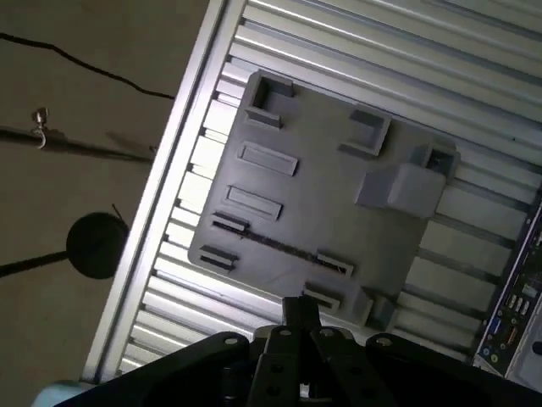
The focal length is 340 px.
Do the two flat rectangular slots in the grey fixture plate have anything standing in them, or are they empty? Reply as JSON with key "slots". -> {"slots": "empty"}
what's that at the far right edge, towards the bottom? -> It's part of a dark circuit board with connectors along its edge, likely a computer motherboard.
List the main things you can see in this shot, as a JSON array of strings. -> ["grey fixture plate", "slatted metal table", "circuit board", "black gripper", "floor", "black cable", "round black base", "metal pole"]
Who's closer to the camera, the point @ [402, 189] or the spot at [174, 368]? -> The spot at [174, 368].
